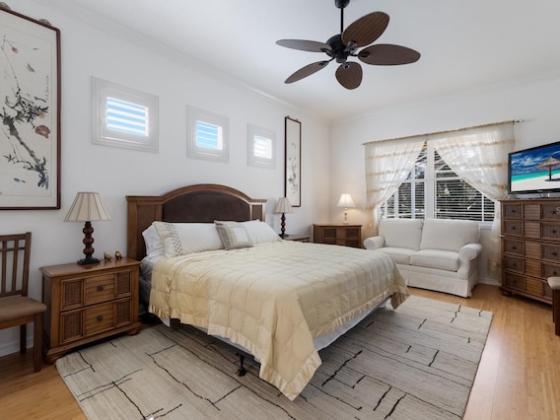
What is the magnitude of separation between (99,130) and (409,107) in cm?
480

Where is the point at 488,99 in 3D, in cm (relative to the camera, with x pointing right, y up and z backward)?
(317, 168, -432)

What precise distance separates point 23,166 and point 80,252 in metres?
0.89

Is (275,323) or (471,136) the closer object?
(275,323)

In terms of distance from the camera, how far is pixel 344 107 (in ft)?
17.3

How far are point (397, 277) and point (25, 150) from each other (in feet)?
12.2

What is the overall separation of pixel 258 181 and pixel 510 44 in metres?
3.52

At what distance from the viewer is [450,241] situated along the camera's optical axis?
4351mm

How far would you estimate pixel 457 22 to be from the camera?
2.75 metres

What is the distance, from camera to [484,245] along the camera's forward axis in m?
4.45

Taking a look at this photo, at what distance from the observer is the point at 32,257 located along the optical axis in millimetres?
2440

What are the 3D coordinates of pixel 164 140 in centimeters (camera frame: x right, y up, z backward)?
(-138, 83, -336)

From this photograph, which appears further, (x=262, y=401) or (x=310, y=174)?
(x=310, y=174)

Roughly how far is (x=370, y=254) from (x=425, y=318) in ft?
3.15

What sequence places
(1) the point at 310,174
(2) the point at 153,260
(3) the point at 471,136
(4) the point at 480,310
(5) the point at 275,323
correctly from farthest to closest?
1. (1) the point at 310,174
2. (3) the point at 471,136
3. (4) the point at 480,310
4. (2) the point at 153,260
5. (5) the point at 275,323

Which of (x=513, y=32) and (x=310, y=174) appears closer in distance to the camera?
(x=513, y=32)

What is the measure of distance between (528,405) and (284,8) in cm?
346

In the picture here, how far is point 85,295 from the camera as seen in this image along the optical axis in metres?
2.30

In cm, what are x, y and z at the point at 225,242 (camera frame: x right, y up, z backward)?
(-63, -37, -324)

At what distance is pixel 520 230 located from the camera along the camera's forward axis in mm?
3671

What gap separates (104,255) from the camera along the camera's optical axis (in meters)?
2.84

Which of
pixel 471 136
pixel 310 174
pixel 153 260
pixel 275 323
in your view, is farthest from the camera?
pixel 310 174

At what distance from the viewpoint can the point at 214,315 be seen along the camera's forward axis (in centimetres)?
207
